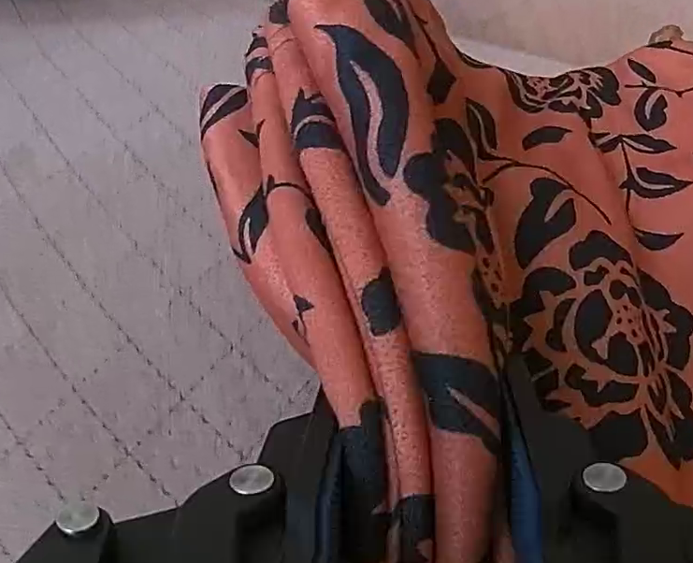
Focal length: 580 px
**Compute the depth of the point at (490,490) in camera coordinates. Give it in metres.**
The depth is 0.090 metres.

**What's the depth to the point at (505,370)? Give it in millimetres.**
That's 101 millimetres.

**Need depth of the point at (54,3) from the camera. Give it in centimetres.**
Depth: 37.2 centimetres.

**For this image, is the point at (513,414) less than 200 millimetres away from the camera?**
Yes.

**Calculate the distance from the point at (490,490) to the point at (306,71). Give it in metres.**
Looks like 0.085 metres.

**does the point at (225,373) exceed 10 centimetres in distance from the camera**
Yes.

